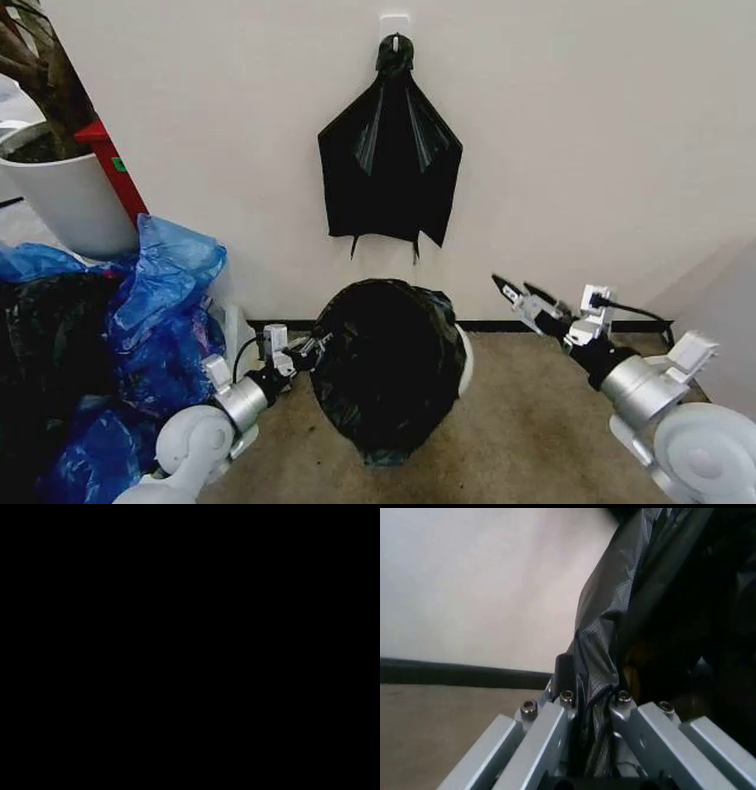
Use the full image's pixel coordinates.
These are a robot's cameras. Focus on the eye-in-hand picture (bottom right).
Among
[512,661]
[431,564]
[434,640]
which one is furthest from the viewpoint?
[512,661]

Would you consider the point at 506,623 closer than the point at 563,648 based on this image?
Yes

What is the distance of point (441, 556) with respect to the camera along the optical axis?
0.28 m

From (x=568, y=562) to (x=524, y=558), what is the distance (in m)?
0.08

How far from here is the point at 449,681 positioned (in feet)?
1.36

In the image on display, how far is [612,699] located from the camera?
0.319ft

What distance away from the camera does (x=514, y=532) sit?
30.0 cm

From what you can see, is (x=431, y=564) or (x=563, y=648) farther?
(x=563, y=648)

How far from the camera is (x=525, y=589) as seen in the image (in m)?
0.36

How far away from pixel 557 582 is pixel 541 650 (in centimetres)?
14.8

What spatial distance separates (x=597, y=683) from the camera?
9.7 cm

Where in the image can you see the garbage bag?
[594,738]

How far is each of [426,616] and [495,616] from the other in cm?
11.2

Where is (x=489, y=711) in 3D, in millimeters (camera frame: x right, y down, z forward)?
(-184, 109, 449)

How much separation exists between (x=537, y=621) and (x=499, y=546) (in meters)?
0.15

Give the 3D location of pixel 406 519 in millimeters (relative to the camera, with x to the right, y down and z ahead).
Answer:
(-205, -124, 243)

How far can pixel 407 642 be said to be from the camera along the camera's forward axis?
1.105 ft

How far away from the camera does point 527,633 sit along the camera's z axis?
430mm
